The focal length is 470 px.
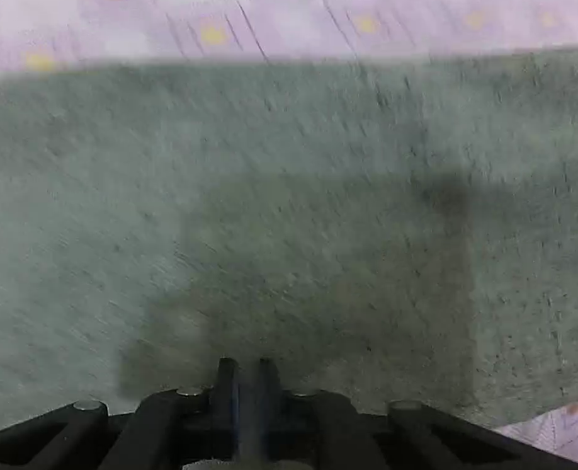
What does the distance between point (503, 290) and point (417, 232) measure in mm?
44

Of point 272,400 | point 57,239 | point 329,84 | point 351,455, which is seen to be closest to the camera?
point 351,455

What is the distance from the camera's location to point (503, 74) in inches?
8.21

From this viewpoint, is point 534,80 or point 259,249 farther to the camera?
point 534,80

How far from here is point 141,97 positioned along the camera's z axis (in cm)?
16.5

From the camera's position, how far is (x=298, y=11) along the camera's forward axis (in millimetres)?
201

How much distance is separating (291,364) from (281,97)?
9.9cm

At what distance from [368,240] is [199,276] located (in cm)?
6.1

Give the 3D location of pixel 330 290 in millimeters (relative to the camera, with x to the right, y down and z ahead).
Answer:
(14, 19, 161)

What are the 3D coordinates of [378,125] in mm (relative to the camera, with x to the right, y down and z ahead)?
(36, -44, 184)

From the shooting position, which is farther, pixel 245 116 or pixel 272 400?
pixel 245 116

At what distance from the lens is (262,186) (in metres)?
0.17

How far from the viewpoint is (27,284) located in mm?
139

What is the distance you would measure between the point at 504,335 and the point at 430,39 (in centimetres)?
15.0

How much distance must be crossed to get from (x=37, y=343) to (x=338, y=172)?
0.12 meters

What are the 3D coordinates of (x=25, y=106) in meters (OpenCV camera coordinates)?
(-0.098, -0.050, 0.153)

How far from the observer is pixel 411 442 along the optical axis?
0.08 meters

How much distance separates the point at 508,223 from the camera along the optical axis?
185 mm

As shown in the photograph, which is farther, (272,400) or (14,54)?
(14,54)

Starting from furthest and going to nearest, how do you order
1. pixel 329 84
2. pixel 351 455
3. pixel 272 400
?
pixel 329 84 → pixel 272 400 → pixel 351 455

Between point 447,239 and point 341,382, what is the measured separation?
70 mm

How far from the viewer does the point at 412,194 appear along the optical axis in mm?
178

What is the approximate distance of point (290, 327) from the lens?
6.07 inches
